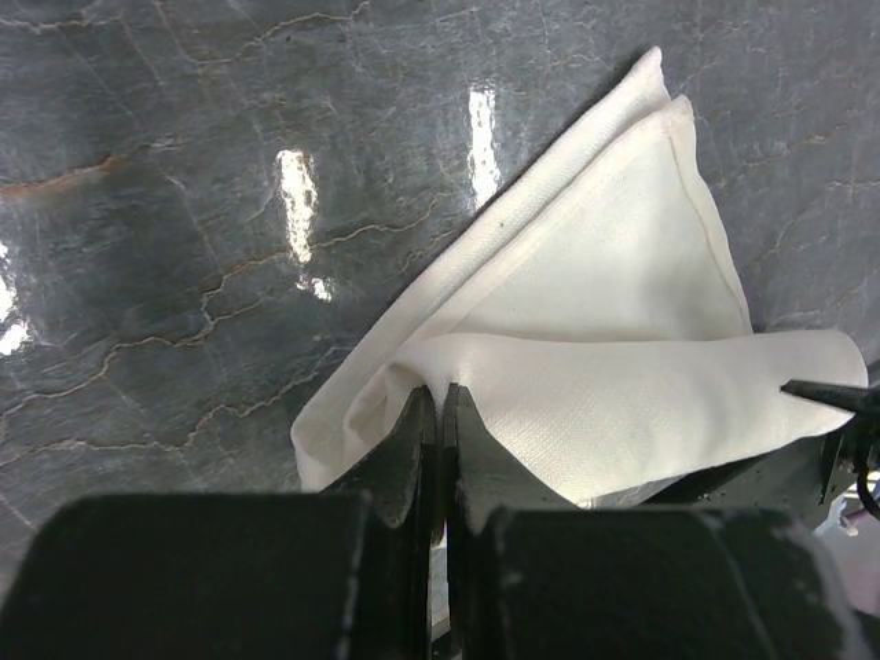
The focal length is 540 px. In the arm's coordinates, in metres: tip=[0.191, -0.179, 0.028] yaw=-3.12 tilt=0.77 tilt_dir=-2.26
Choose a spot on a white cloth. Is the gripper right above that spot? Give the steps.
White cloth: at (585, 310)
Going straight down, the gripper lands at: (404, 372)
Gap right in the picture ≈ 0.073 m
Gap up in the picture ≈ 0.010 m
Picture right, in the arm's axes = (cos(yaw), sin(yaw)) = (cos(-3.12), sin(-3.12)) = (-1.000, -0.022)
Picture up, in the arm's axes = (-sin(yaw), cos(yaw)) = (0.022, -1.000)
Move = gap right × picture right + gap up × picture up = 0.073 × (-1.000, -0.022) + 0.010 × (0.022, -1.000) = (-0.073, -0.012) m
Goal = tip + move = (0.191, -0.179) + (-0.073, -0.012) = (0.118, -0.191) m
Distance to move = √((-0.073)² + (-0.012)²) = 0.074 m
Lined up (within 0.02 m)? 0.074 ≥ 0.02, so no
